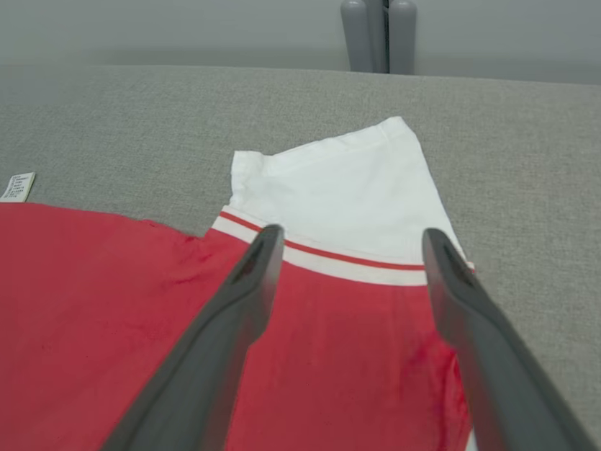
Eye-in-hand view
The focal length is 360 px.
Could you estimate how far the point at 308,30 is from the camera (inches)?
I'd estimate 22 in.
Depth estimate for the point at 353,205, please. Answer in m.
The point at 353,205 sits about 0.23 m away.
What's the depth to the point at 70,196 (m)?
0.29 m from the camera.
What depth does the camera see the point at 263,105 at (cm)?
29 cm, roughly.
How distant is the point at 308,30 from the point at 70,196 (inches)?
Roughly 17 in in a straight line.
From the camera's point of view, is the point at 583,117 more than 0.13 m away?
yes
